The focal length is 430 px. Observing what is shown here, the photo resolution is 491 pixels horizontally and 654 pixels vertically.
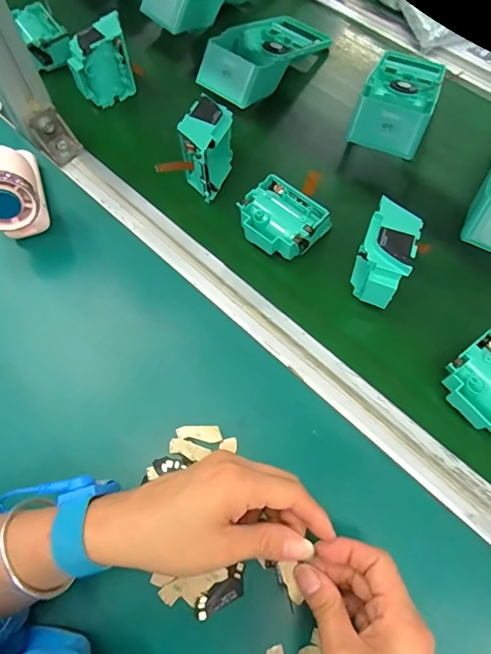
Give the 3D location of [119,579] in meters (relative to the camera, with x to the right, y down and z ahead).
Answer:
(-0.101, 0.202, 0.345)

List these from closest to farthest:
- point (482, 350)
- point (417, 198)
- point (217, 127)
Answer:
1. point (482, 350)
2. point (217, 127)
3. point (417, 198)

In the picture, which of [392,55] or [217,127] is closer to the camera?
[217,127]

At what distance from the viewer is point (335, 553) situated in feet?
0.90

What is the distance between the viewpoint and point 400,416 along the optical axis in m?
0.37

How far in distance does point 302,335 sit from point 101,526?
229 millimetres

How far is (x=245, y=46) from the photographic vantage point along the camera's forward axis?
544 millimetres

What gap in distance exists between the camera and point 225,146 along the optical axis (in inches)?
18.83

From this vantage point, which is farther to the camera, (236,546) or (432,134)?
(432,134)

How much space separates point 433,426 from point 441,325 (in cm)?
9.5

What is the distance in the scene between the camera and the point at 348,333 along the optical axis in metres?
0.42

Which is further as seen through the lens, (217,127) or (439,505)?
(217,127)

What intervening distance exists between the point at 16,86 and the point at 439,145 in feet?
1.51

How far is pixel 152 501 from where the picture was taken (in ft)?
0.82

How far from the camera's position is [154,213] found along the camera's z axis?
458 millimetres

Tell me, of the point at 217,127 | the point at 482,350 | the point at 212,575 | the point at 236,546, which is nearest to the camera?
the point at 236,546

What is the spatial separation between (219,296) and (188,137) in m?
0.15

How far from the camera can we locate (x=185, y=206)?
487mm

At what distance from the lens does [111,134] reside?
1.741 ft

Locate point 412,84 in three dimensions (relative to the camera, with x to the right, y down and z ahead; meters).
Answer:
(0.202, -0.293, 0.519)

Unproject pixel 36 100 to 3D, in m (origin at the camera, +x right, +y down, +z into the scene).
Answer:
(-0.222, -0.241, 0.457)

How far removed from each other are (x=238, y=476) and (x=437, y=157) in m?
0.43
